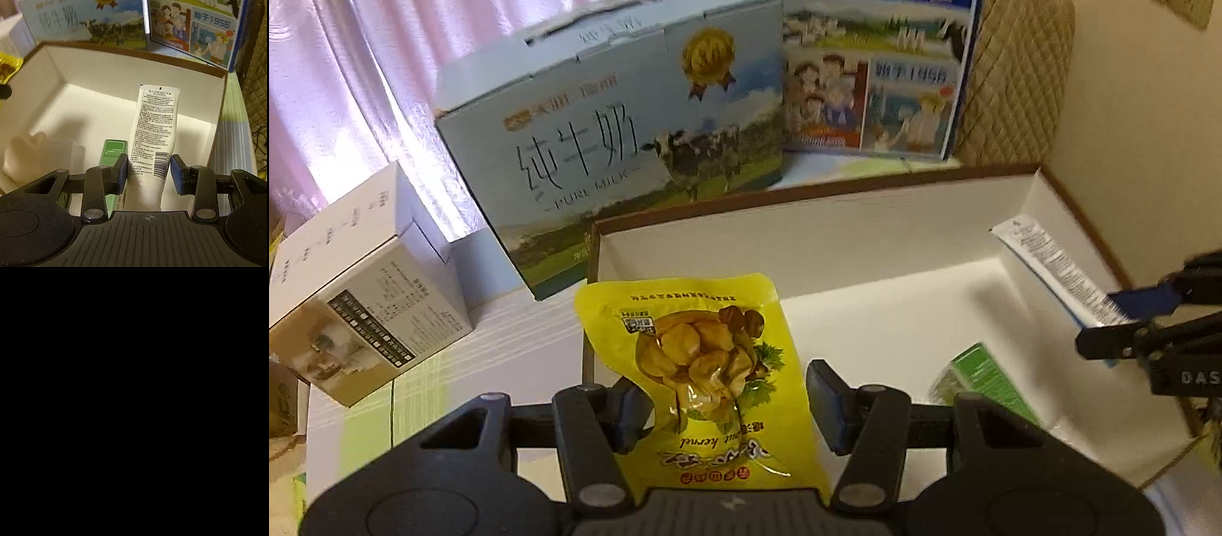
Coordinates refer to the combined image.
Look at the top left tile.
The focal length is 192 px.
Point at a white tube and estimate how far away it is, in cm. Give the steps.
Position in the image: (154, 133)
Edges: (127, 147), (173, 150)
Span in pixels = sqrt((173 - 127)^2 + (150 - 147)^2) = 46 px
Real span: about 3.5 cm
Depth = focal length * real span / span in pixels = 192 * 3.5 / 46 = 14.6 cm
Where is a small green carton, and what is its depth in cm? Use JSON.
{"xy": [113, 152], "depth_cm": 23.4}
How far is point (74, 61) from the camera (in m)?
0.33
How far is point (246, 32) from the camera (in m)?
0.35
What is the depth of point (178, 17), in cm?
37.1
